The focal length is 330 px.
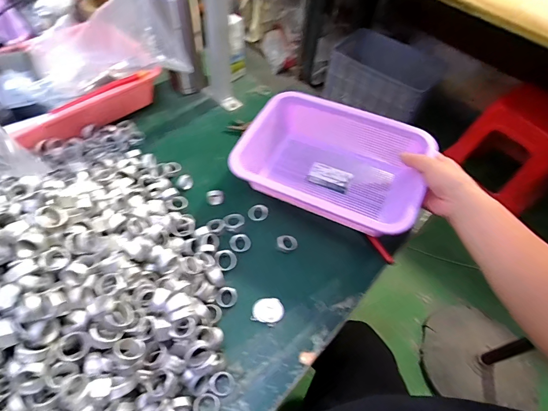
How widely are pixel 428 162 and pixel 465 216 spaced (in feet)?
0.273

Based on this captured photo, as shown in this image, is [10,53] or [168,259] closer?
[168,259]

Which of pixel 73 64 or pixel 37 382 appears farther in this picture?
pixel 73 64

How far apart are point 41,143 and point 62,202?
0.625ft

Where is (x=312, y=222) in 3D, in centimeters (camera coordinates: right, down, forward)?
(5.9, 2.6, 50.8)

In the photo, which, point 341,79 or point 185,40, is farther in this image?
point 341,79

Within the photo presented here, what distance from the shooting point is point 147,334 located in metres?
0.340

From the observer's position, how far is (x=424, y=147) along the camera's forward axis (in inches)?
18.71

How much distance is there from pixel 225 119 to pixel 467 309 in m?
1.093

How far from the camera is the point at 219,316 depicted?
1.354ft

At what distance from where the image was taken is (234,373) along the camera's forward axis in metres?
0.382

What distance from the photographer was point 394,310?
1.200 metres

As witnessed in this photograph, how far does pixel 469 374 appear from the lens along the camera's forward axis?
106.3 centimetres

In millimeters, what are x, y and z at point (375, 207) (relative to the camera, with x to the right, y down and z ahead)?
(150, 2, 488)

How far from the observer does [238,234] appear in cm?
47.5

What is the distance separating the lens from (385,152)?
0.507 meters

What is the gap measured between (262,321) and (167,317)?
0.393 ft

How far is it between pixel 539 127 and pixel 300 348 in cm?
119.4

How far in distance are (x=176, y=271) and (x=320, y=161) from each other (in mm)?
293

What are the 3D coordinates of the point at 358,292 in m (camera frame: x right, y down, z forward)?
(0.115, 0.118, 0.451)

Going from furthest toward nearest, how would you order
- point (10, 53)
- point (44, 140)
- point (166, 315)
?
1. point (10, 53)
2. point (44, 140)
3. point (166, 315)

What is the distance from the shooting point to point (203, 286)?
0.413 metres

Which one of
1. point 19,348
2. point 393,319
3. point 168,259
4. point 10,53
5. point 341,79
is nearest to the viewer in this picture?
point 19,348
